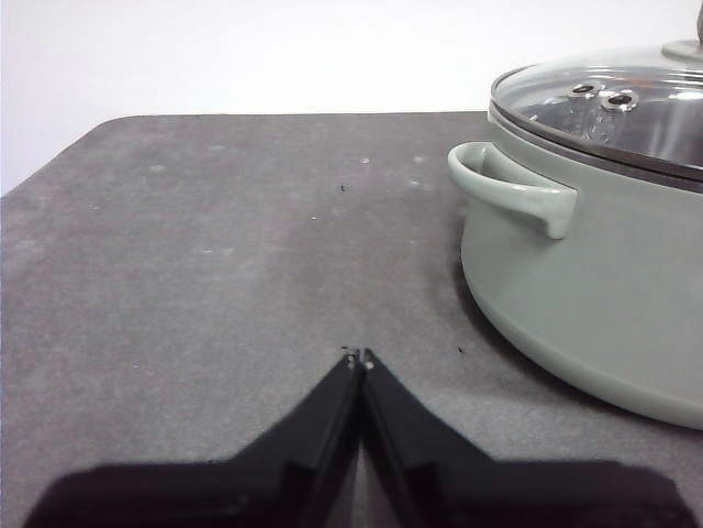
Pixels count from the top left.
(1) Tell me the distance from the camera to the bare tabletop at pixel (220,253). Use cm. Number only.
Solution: 41.0
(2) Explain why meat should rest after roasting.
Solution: Resting lets the juices settle through the meat, so less runs out when it's carved.
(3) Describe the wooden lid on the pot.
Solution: The lid is glass, not wooden.
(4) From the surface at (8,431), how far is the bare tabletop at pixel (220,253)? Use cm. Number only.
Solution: 19.0
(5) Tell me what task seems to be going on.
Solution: Possibly approaching or handling a lidded pot.
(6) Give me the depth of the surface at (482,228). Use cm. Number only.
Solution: 29.8
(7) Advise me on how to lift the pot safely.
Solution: Hold it by its side handles and keep it level so the glass lid doesn't slide off.
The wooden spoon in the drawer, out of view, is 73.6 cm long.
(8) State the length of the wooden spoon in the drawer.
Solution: The wooden spoon in the drawer is 73.6 cm long.
